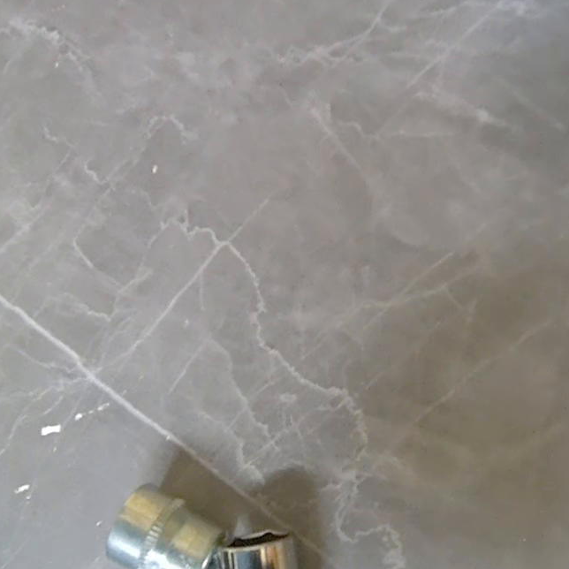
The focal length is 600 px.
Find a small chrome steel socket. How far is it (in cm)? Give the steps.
Pixel: (164, 540)
Endpoints: (119, 516), (215, 567)
Size in pixels = sqrt((215 - 119)^2 + (567 - 516)^2) = 109 px
Real size ≈ 2.4 cm
Distance from the camera = focal length * real size / size in pixels = 600 * 2.4 / 109 = 13.2 cm
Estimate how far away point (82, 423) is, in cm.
15.9
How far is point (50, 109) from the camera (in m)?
0.17
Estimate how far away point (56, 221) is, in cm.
16.5
